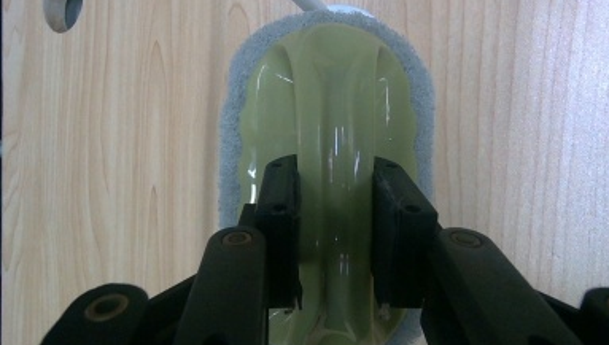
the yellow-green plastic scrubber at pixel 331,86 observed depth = 9.5 cm
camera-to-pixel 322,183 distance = 9.3 cm
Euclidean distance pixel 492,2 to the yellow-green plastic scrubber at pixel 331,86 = 10.8 cm
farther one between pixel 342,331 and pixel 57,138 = pixel 57,138
